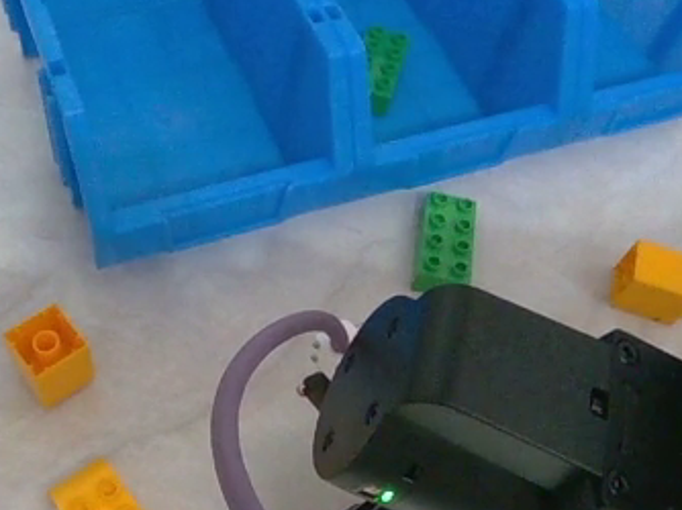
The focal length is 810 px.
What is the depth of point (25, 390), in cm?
43.1
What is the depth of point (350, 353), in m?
0.247
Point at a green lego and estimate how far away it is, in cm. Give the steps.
Location: (446, 243)
Edge pixels: (419, 241), (472, 244)
Apparent span = √((472 - 419)² + (244 - 241)²) = 53 px
Actual span ≈ 3.2 cm
Distance from the camera = focal length · actual span / apparent span = 810 · 3.2 / 53 = 48.9 cm
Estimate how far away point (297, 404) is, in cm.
44.1
